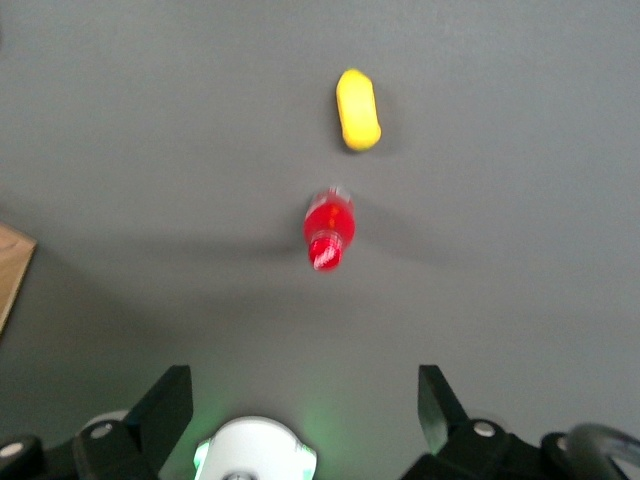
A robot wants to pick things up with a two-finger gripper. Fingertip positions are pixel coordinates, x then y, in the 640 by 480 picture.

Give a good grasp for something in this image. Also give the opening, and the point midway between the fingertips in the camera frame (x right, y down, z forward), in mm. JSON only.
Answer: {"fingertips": [[329, 116], [382, 105]], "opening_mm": 58, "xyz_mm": [34, -143, 422]}

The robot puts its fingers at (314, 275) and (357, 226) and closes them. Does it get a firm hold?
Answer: Yes

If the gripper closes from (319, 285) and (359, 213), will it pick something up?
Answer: Yes

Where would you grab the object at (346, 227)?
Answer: [[283, 248], [367, 231]]

